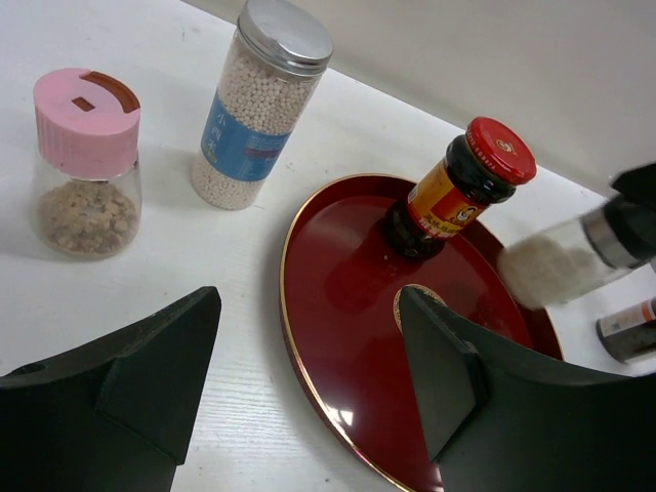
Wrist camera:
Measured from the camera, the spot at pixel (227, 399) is 25.5 cm away.
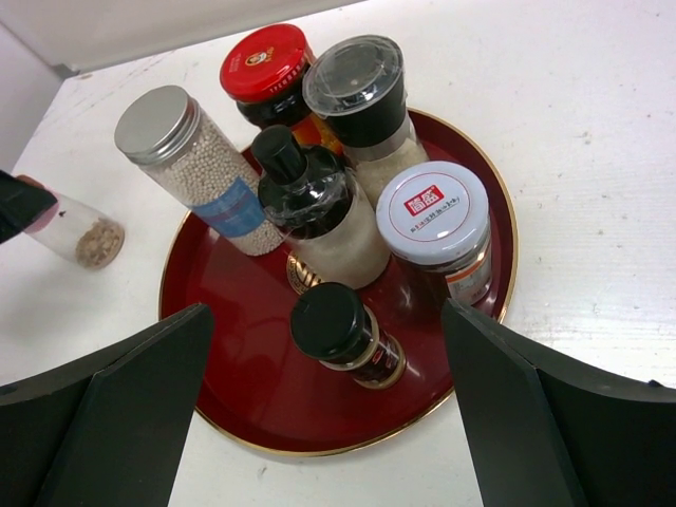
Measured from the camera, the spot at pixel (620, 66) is 33.8 cm away.
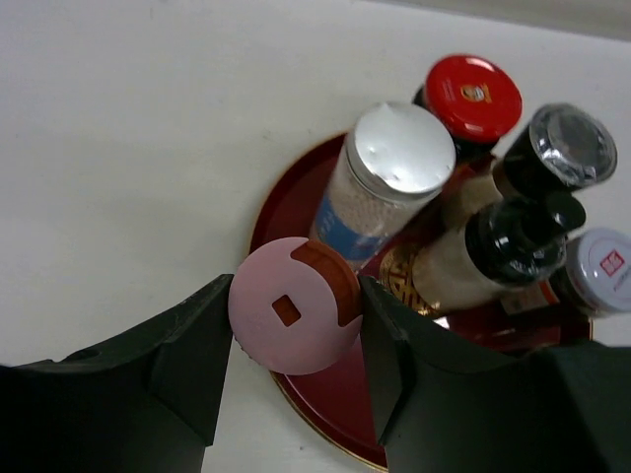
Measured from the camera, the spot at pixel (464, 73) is 24.9 cm away.
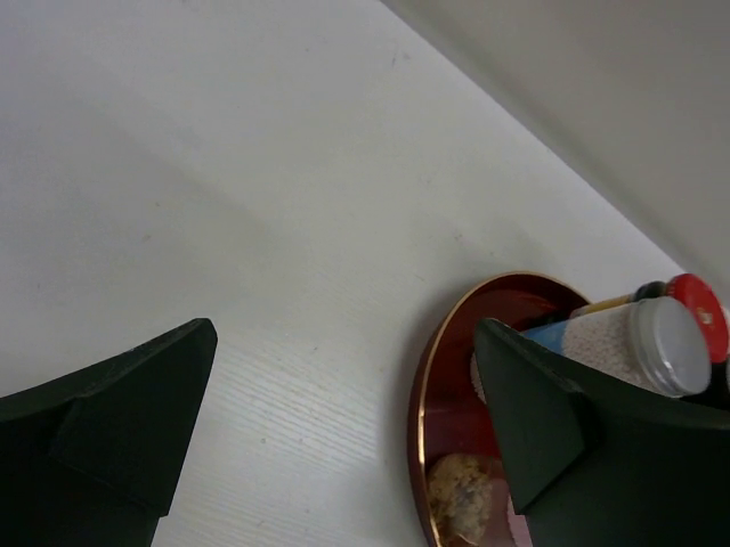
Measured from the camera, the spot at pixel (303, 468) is 27.9 cm away.
